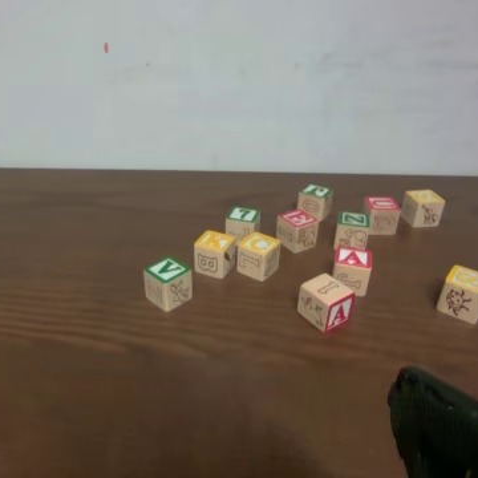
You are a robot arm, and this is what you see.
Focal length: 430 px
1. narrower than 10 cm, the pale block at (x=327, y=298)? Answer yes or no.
Yes
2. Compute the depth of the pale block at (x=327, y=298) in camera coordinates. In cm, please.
The pale block at (x=327, y=298) lies at roughly 32.5 cm from the camera.
